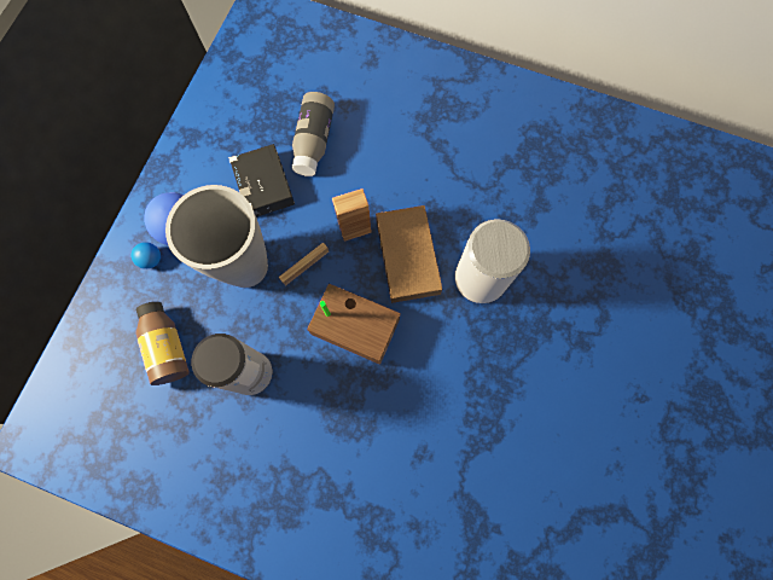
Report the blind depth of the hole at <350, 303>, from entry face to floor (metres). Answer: 0.009
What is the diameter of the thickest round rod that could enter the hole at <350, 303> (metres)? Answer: 0.014
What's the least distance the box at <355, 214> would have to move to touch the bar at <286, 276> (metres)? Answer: 0.024
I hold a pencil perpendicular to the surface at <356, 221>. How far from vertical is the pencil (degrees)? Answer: 90
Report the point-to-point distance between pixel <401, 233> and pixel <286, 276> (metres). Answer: 0.153
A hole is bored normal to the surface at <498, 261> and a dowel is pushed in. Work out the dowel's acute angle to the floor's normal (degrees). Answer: 0
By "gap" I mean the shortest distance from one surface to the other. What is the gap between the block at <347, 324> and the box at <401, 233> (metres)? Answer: 0.015
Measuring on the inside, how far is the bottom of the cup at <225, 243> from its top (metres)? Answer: 0.139
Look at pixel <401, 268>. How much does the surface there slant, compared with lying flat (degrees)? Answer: 0
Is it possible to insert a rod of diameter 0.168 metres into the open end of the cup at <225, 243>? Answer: No
